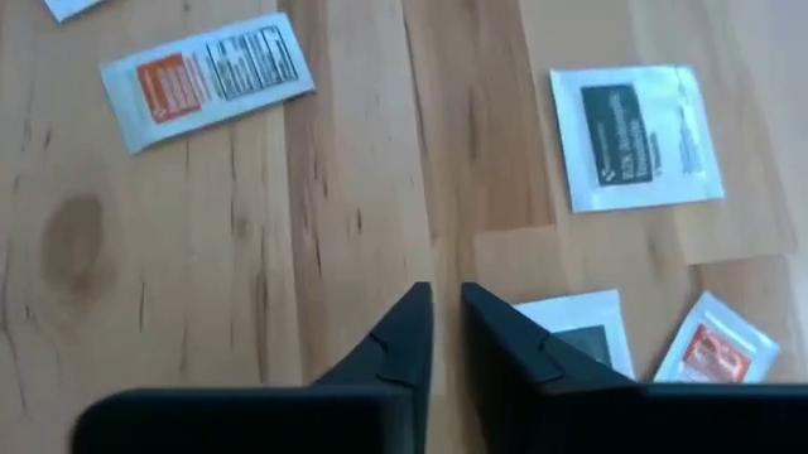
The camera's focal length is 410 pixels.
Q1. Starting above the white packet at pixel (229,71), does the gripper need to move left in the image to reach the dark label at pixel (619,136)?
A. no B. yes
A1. A

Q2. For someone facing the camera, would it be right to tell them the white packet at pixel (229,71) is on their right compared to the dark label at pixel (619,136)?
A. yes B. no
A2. A

